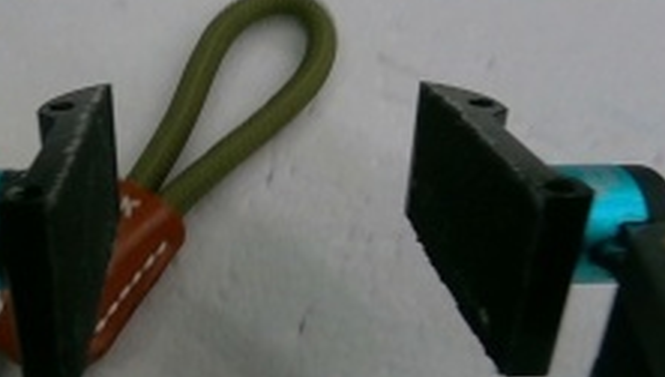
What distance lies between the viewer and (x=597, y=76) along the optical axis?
0.168m

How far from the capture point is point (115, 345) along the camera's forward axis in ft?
0.398

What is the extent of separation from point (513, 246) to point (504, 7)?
4.20 inches

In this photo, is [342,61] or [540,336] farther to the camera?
[342,61]

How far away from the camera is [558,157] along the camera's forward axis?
15.6 cm

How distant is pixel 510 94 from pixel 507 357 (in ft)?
0.293

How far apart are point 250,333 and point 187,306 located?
0.013 m

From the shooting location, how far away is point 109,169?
10.1cm

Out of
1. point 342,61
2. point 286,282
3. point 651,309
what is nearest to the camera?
point 651,309

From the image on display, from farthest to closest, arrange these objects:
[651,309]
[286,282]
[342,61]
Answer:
[342,61] → [286,282] → [651,309]

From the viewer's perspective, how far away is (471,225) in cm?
9.3

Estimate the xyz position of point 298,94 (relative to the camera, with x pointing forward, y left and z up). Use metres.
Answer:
(0.144, 0.008, 0.021)

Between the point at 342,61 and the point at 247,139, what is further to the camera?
the point at 342,61

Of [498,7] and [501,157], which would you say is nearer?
[501,157]

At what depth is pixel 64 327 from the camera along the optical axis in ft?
0.247

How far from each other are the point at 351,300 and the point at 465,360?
24 millimetres

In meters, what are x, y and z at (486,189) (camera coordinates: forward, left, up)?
(0.089, -0.019, 0.000)

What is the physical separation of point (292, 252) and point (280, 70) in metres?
0.046

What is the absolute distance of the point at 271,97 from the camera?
15.2cm

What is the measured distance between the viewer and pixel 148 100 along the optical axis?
0.146 meters

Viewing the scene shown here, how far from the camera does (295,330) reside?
12.9 centimetres

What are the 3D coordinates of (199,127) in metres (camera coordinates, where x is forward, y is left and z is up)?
(0.145, 0.030, 0.014)

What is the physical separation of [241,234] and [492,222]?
0.062m
